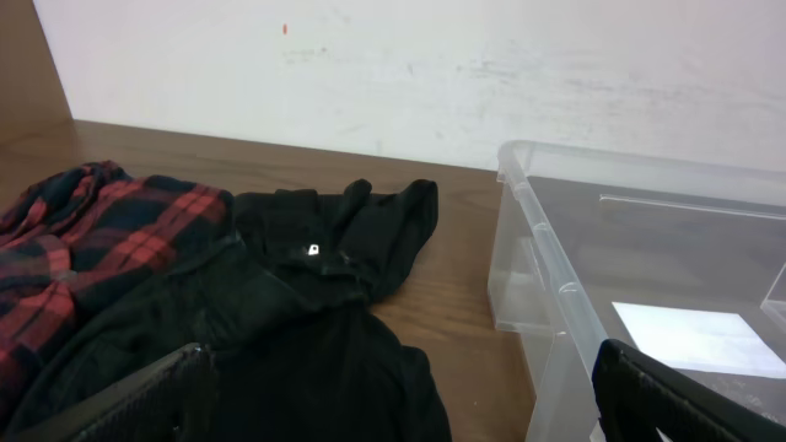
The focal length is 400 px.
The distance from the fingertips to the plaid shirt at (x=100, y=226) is 336 mm.
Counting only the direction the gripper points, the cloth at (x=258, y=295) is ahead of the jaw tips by 134 mm.
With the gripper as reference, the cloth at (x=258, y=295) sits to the left.
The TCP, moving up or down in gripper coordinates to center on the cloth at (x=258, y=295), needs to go 79 mm down.
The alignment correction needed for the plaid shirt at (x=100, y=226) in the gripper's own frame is 243 mm left and 74 mm down.
